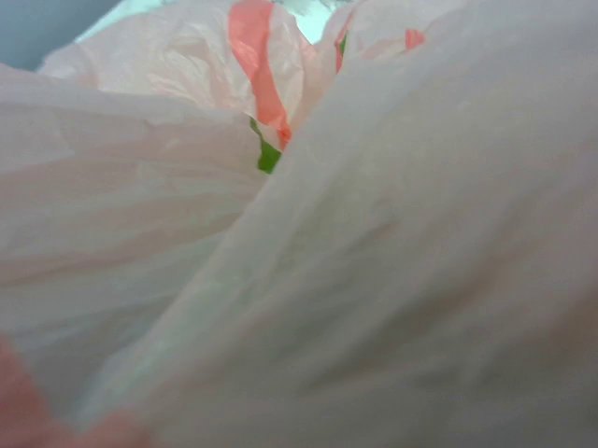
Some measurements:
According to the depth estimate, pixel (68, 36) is 343 mm from the camera.
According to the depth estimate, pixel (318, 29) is 245 mm from the camera.
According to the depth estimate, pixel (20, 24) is 317 mm from the camera.
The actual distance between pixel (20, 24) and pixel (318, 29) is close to 271 mm.
